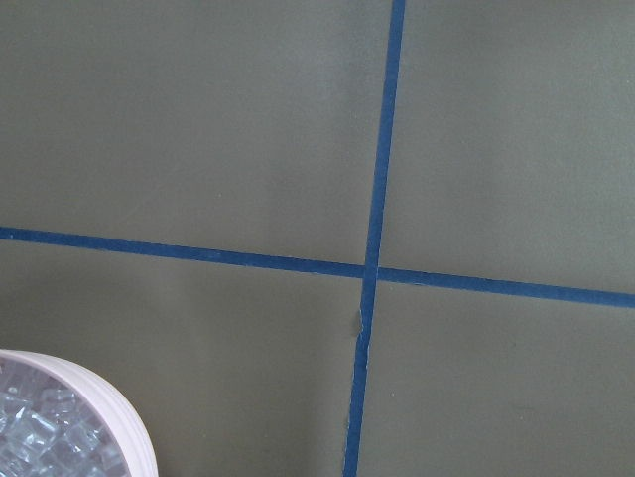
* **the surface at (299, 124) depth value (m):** 0.361
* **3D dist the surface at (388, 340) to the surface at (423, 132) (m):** 0.160
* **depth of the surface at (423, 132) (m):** 0.354
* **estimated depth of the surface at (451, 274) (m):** 0.343
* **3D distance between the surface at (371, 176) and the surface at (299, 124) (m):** 0.070
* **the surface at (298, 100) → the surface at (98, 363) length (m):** 0.257
